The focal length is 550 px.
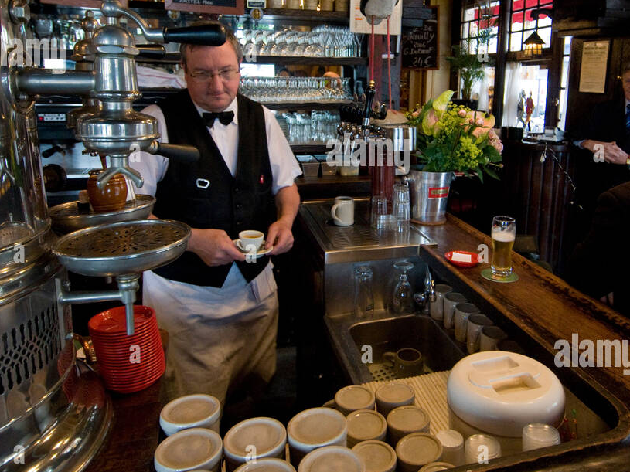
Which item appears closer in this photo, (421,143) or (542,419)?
(542,419)

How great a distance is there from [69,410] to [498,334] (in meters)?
1.16

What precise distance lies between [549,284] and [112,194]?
131cm

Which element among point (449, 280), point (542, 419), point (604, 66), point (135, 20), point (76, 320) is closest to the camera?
point (135, 20)

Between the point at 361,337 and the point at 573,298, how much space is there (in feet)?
2.54

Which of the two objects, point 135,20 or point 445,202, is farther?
point 445,202

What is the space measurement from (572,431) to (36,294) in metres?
1.13

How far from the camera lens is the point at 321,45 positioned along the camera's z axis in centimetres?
414

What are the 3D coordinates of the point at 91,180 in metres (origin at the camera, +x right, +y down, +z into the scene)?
(-0.46, -0.12, 1.17)

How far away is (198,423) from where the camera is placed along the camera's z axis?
114 centimetres

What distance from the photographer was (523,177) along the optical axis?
4943 mm

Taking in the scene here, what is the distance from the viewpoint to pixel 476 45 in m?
9.28

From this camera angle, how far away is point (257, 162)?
2.44 m

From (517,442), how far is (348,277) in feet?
3.56

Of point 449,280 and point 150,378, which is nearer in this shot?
point 150,378

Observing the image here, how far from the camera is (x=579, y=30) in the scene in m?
5.04

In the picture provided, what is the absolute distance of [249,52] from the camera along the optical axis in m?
3.98

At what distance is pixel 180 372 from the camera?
2.37 m

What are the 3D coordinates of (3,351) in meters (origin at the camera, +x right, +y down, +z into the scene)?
(-0.46, 0.17, 0.89)

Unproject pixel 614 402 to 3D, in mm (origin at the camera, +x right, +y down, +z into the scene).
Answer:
(614, 339, 1096)

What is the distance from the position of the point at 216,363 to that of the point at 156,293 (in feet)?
1.28

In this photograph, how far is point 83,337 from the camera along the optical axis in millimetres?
1548

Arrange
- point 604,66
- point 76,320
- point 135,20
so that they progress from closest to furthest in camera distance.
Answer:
point 135,20 → point 76,320 → point 604,66
